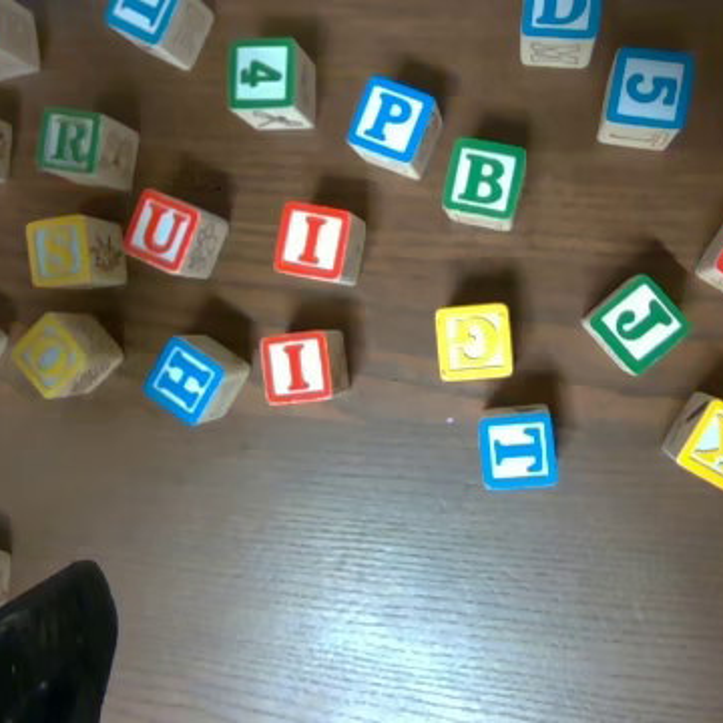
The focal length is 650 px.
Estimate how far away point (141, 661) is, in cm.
33.4
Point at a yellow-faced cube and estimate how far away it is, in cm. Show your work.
Location: (472, 328)
Edge pixels: (470, 305), (477, 377)
Apparent size = √((477 - 470)² + (377 - 305)²) = 72 px
True size ≈ 3.0 cm
Distance = focal length · true size / apparent size = 650 · 3.0 / 72 = 27.1 cm
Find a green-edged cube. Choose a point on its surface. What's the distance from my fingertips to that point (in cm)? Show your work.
Where the fingertips would meet: at (422, 598), depth ≈ 9.5 cm
Green-edged cube: at (637, 324), depth ≈ 25.9 cm
Forward = object depth - fingertip depth = 25.9 - 9.5 = 16.4 cm
Right of the fingertips ≈ 8.5 cm
Down from the fingertips ≈ -4.9 cm
Total distance = √(forward² + right² + down²) = √(16.4² + 8.5² + (-4.9)²) = 19.1 cm
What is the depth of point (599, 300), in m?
0.291
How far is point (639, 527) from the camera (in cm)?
29.3
